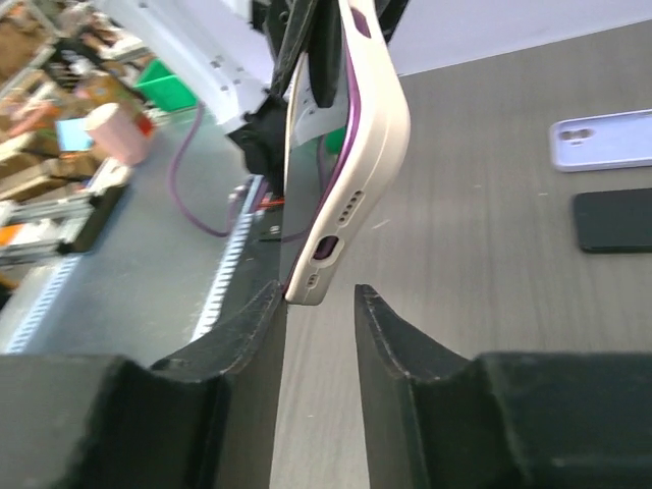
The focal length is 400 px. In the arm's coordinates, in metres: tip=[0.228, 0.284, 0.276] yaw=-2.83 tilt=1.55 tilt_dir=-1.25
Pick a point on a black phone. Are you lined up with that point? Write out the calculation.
Black phone: pixel (611, 219)
Going straight down, the gripper lands at: (427, 443)
Error right in the picture ≈ 0.208 m
Error up in the picture ≈ 0.184 m
Picture right, in the arm's axes = (cos(yaw), sin(yaw)) = (cos(-2.83), sin(-2.83)) = (-0.952, -0.307)
Picture up, in the arm's axes = (-sin(yaw), cos(yaw)) = (0.307, -0.952)
Move = error right * picture right + error up * picture up = 0.208 * (-0.952, -0.307) + 0.184 * (0.307, -0.952) = (-0.142, -0.239) m
Goal = tip + move = (0.228, 0.284) + (-0.142, -0.239) = (0.086, 0.045) m
Distance to move = sqrt((-0.142)^2 + (-0.239)^2) = 0.278 m
Lined up (within 0.02 m)? 0.278 >= 0.02, so no
